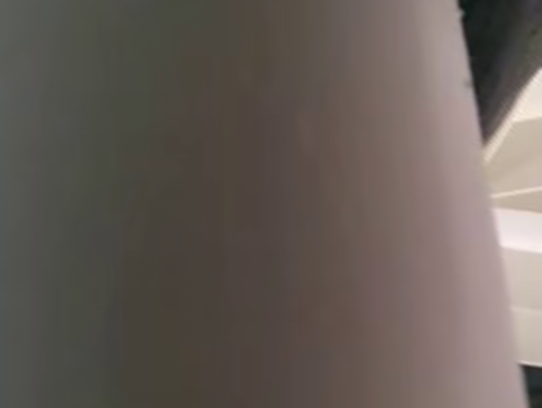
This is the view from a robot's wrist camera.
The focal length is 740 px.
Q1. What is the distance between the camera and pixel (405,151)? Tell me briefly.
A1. Roughly 2.1 inches.

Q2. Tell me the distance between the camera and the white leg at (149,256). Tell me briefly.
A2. It's roughly 1.8 inches from the lens.

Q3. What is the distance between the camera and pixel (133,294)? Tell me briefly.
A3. Its depth is about 1.8 inches.

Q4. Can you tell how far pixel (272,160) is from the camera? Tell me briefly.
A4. It's about 2.0 inches away.

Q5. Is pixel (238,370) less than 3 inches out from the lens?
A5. yes

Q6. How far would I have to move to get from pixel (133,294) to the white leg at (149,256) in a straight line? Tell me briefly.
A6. About 0.1 inches apart.

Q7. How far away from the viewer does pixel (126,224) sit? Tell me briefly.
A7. 1.9 inches from the camera.

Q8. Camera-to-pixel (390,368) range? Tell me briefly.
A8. 1.8 inches.

